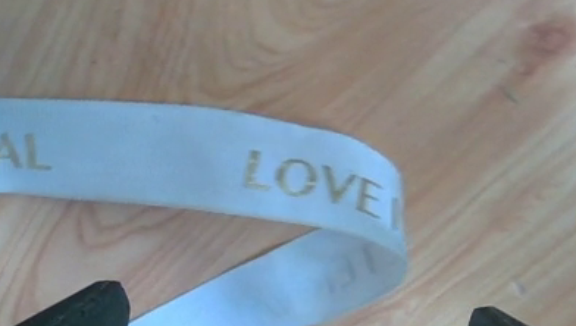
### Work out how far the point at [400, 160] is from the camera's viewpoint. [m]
0.172 m

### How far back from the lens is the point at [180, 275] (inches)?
7.3 in

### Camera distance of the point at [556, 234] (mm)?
183 mm

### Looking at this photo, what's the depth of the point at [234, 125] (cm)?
16.5 cm

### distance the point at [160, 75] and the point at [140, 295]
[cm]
6.9 cm

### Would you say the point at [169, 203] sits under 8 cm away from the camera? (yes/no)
No

